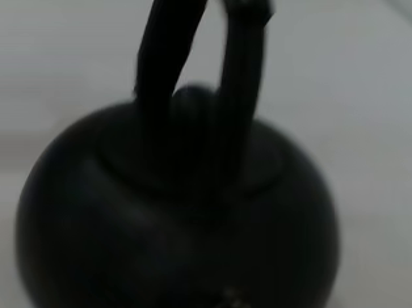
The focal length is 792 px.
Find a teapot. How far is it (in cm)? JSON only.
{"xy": [173, 258], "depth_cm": 26.6}
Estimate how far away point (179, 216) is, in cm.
26.8
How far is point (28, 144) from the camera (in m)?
0.458
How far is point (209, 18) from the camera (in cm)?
64.4
